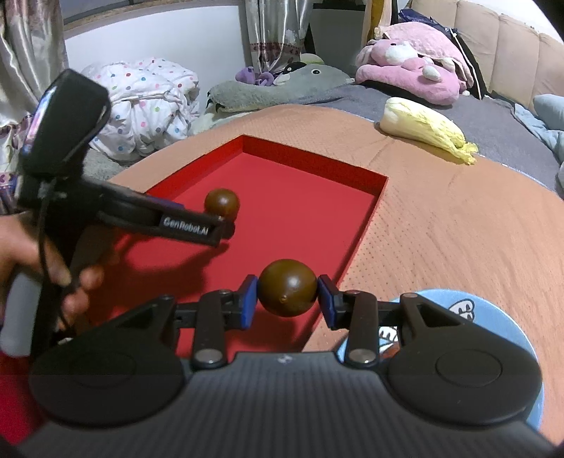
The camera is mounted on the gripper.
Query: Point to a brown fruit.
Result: (287, 287)
